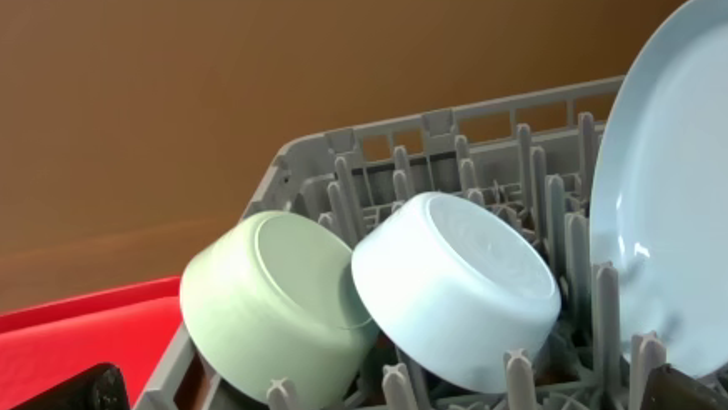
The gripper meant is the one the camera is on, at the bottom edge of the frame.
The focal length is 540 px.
(1) Which direction, left or right, aligns the end effector with the blue bowl at 465,287?
Solution: right
(2) Which direction, left or right, aligns the end effector with the mint bowl at 274,304?
Solution: left
(3) what's the forward distance to the blue bowl at 465,287 from the fingertips along the gripper's pointing direction
Measure in mm. Leave out the unit.
Solution: 142
(4) How far forward, along the gripper's axis, is the mint bowl at 274,304 from the tips of the jaws? Measure in mm. Leave out the unit.
Solution: 145
